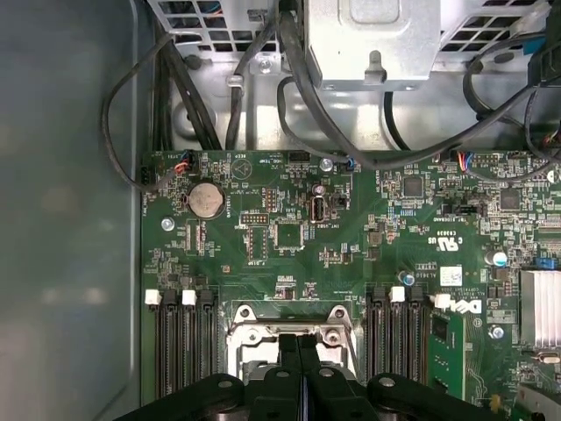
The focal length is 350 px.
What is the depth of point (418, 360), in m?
0.201
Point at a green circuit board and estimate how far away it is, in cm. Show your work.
Location: (301, 239)
Edge pixels: (141, 273), (519, 286)
Size in the image = √((519 − 141)² + (286 − 273)²) = 378 px
Physical size ≈ 22.5 cm
Depth = focal length × physical size / size in the image = 350 × 22.5 / 378 = 20.8 cm
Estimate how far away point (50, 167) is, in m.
0.131
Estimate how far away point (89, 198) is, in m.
0.158
